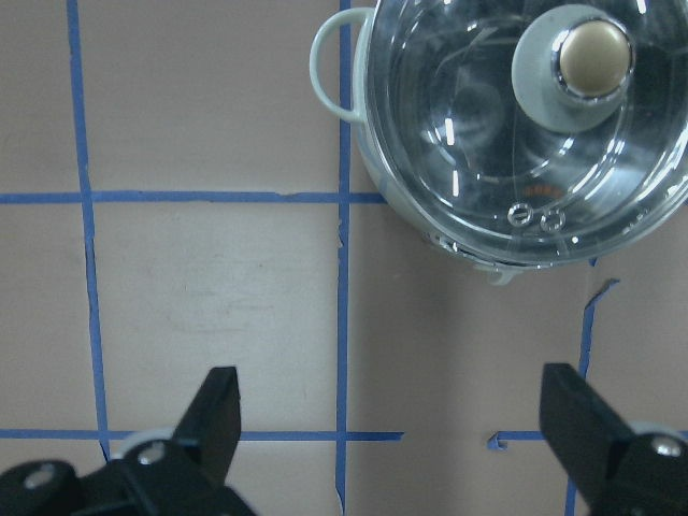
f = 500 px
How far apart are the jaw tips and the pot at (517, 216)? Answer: About 0.215 m from the pot at (517, 216).
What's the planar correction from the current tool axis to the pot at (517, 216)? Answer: It's 0.095 m to the right and 0.027 m up in the gripper's frame.
